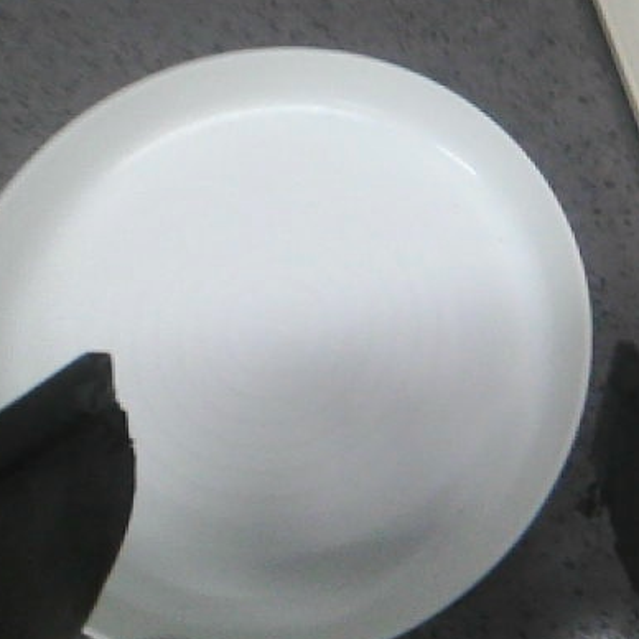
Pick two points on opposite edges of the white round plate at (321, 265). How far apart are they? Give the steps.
True size ≈ 18.1 cm
Edge pixels: (98, 106), (455, 597)
Apparent size = √((455 − 98)² + (597 − 106)²) = 607 px
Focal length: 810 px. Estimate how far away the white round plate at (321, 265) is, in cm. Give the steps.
Distance = focal length × true size ÷ apparent size = 810 × 18.1 ÷ 607 = 24.2 cm
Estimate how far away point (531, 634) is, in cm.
21.5
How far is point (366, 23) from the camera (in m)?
0.299
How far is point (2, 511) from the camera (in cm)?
7.8
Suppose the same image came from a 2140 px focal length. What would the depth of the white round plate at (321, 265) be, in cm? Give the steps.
Distance = focal length × true size ÷ apparent size = 2140 × 18.1 ÷ 607 = 63.8 cm
